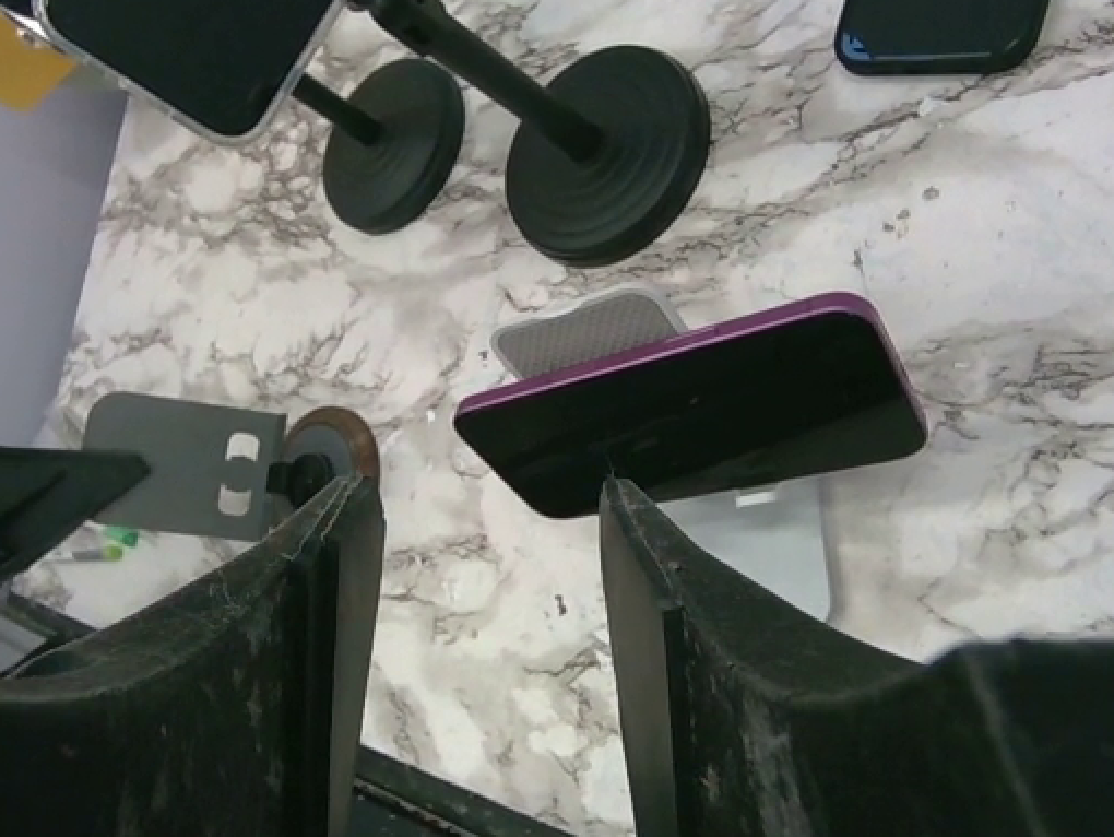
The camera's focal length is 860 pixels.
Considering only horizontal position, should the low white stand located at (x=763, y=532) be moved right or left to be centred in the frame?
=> Left
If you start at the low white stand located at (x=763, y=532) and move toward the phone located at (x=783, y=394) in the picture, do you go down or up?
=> Up
